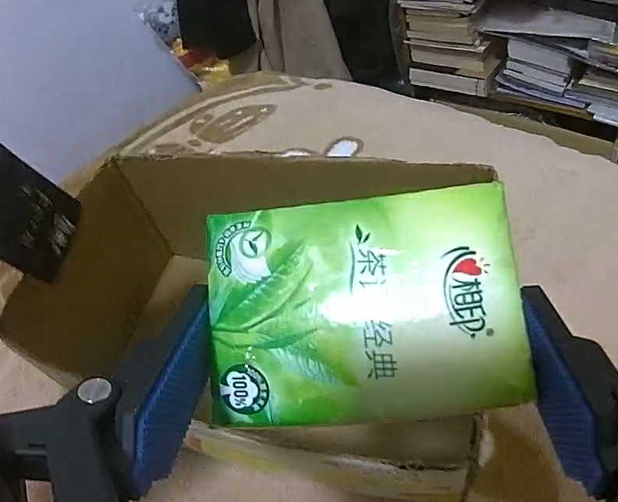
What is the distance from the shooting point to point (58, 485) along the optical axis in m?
0.06

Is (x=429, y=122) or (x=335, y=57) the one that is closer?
(x=429, y=122)

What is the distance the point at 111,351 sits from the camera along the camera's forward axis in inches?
12.55

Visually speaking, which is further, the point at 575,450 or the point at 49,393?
the point at 49,393

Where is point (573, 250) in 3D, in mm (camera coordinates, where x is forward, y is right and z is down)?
(316, 192, 5)

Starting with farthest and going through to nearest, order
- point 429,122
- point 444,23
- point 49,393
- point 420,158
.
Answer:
point 444,23
point 429,122
point 420,158
point 49,393

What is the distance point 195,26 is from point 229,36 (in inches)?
3.64

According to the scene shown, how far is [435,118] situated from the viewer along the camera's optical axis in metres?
0.47

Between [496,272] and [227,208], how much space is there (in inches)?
8.94

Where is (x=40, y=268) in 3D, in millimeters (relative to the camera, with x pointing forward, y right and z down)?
(216, -135, 14)

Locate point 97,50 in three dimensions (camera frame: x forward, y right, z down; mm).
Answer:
(1137, -593, -513)

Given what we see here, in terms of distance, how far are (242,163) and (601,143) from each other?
0.98 m

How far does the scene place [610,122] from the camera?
86.1cm

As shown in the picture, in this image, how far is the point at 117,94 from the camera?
1.24 meters

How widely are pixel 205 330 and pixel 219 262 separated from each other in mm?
17

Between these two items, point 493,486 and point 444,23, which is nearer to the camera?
point 493,486

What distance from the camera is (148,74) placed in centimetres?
126.8

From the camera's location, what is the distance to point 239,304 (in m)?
0.11

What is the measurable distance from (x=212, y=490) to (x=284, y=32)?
112.3 centimetres

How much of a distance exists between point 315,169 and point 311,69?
3.358ft

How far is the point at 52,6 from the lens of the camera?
997 millimetres

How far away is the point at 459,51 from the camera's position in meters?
1.00

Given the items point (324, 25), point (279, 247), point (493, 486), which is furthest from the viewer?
point (324, 25)
